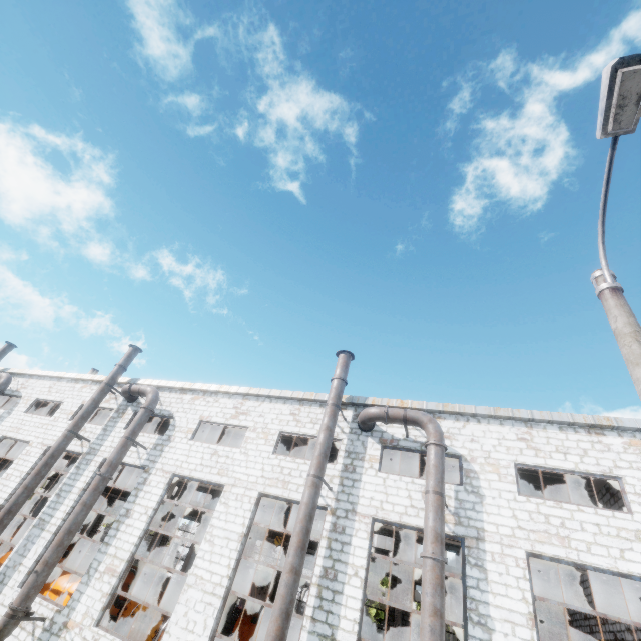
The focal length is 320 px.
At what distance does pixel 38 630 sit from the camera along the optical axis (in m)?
11.5

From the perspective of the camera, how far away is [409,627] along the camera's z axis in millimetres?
21906

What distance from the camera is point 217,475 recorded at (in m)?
13.6

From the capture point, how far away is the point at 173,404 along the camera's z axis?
1711cm

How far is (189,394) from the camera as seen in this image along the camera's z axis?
17.3 metres

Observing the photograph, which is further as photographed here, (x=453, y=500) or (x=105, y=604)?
(x=105, y=604)

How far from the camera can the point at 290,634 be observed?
65.8 feet

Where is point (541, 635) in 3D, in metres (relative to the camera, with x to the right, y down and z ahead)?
(13.80, 19.69, 20.03)

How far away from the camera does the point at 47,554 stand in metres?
12.0

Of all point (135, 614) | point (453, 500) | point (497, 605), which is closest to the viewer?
point (497, 605)

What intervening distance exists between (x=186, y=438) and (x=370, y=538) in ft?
31.1

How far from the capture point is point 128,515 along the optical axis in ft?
44.3

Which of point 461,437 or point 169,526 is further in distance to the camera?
point 169,526

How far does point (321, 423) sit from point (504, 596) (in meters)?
7.82

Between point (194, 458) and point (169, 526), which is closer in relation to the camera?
point (194, 458)

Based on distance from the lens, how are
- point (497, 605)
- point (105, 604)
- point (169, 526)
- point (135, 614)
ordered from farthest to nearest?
point (169, 526) → point (135, 614) → point (105, 604) → point (497, 605)

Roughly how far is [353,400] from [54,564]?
12.8 meters

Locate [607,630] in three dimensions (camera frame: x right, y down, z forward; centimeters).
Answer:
(1131, 1222, 1263)

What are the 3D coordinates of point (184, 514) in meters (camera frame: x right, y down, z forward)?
(-12.98, 18.54, 30.66)

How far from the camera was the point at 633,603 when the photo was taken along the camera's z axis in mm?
10812

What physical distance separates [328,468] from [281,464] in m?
1.98

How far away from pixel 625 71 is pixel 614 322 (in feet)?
9.88

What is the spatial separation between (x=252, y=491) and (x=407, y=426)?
21.8 feet
